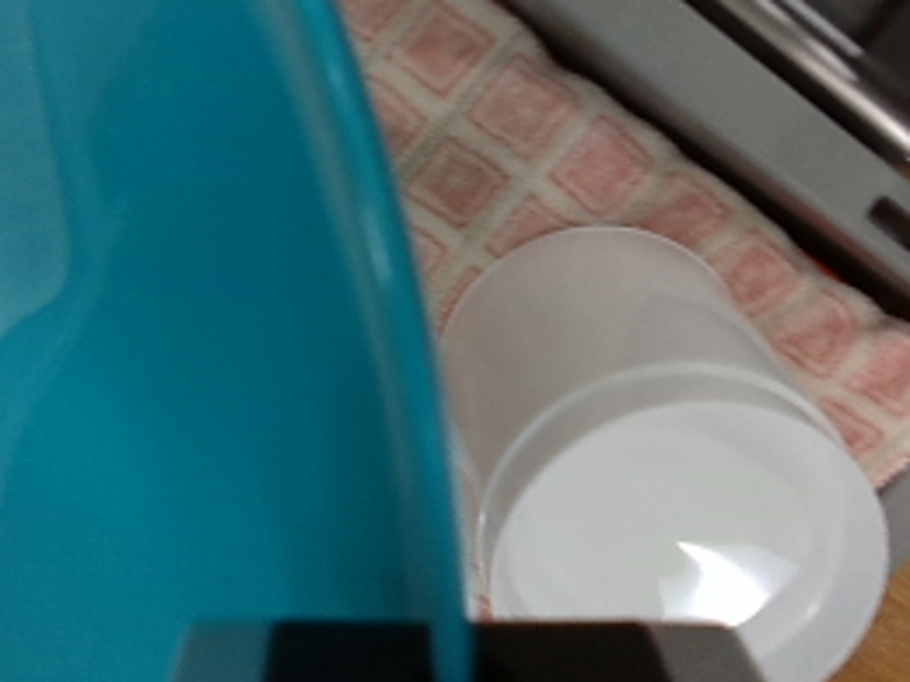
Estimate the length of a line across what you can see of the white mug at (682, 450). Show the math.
True span ≈ 8.4 cm
Edges: (454, 397), (873, 495)
Span in pixels = √((873 − 454)² + (495 − 397)²) = 430 px
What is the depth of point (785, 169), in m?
0.22
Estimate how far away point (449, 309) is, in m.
0.24
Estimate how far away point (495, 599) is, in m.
0.18
